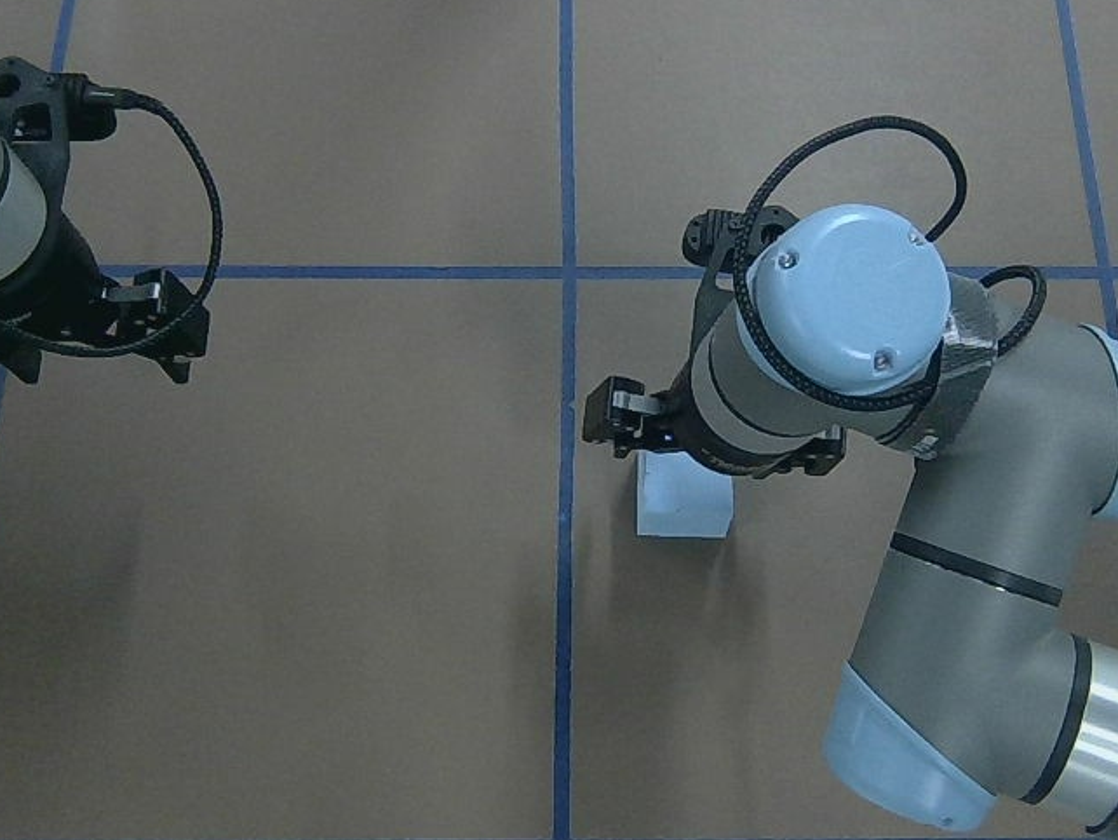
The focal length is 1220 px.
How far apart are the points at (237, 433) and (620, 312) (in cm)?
28.5
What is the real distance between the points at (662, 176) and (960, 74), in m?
0.258
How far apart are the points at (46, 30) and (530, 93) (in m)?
0.392
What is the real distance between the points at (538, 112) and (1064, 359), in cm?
54.8
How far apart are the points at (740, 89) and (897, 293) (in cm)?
52.5
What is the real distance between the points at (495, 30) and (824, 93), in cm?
26.6
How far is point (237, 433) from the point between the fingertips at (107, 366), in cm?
12.7
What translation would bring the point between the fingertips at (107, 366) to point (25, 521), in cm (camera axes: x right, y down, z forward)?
-8.9, 10.2, 8.4
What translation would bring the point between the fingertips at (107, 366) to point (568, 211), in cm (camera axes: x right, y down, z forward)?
27.7, -12.4, 17.5
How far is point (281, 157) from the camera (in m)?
0.933
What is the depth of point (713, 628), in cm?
80.8
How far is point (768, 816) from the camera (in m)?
0.765
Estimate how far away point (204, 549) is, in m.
0.823
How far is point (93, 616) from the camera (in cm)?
80.4
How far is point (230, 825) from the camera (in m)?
0.761
